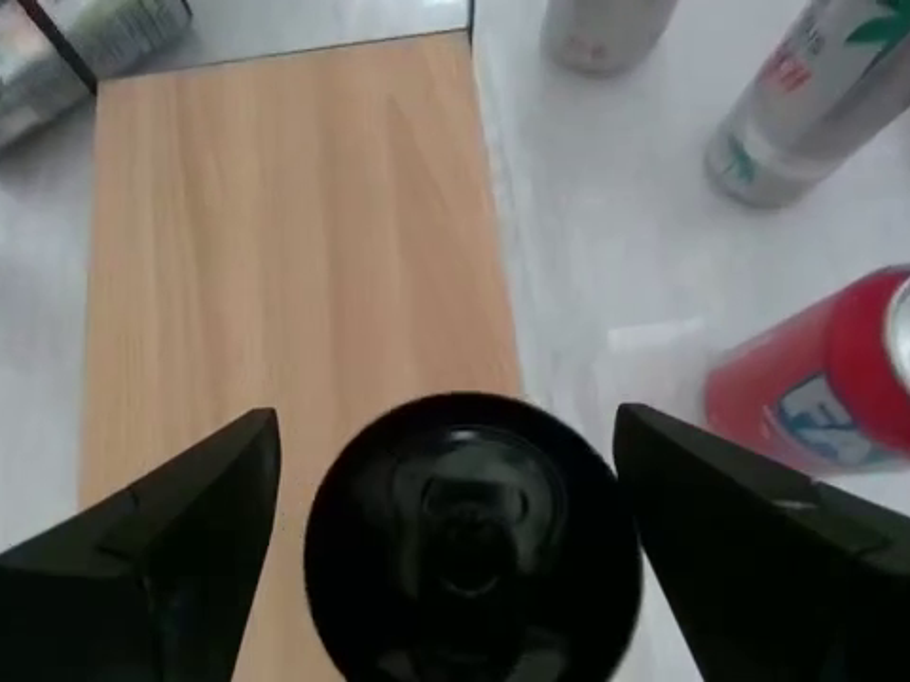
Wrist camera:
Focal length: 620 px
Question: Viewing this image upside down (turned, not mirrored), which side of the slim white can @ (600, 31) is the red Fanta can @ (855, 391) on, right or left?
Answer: left

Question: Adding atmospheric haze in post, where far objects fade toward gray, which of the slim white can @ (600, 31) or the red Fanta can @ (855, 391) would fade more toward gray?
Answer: the slim white can

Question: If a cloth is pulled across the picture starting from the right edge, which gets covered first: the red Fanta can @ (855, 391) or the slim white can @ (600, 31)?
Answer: the red Fanta can

